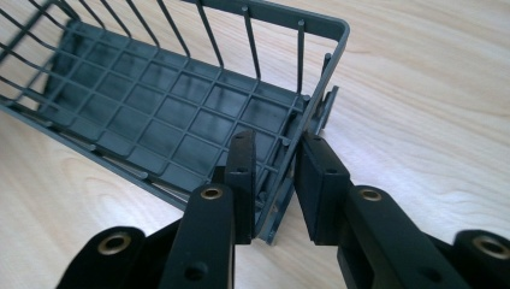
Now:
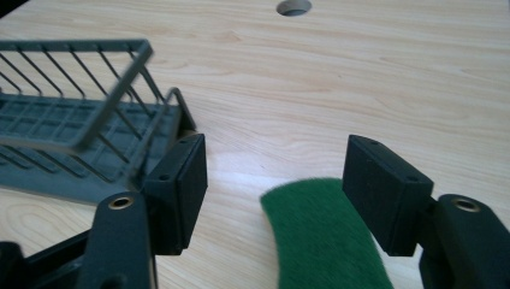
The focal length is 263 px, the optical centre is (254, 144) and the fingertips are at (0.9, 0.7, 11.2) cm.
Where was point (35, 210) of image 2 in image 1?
[113, 192]
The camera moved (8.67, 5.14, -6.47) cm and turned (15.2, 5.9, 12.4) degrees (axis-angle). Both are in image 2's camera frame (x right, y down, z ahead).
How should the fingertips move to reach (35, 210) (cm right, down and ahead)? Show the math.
In image 1: (113, 192)
Lens distortion: small
Corrected for the turn = (113, 192) rotated by (-15.2, -5.9, -12.4) degrees = (82, 315)
Parallax in y = 315 - 210 = 105 px
Pixels from centre = 315 - 144 = 171 px
Depth = (focal length * move down - pixels from centre * move ahead) / parallax = (263 * 5.14 - 171 * (-6.47)) / 105 = (1351.82 - (-1106.37)) / 105 = 2458.19 / 105 = 23.4 cm
Right of the camera ~ -19.8 cm
Down from the camera ~ 5.9 cm
From the fingertips = (right, down, depth) - fingertips = (-19.8, 5.9, 23.4) - (0.9, 0.7, 11.2) = (-20.7, 5.2, 12.2) cm
Would closing now pinch that exact spot? no
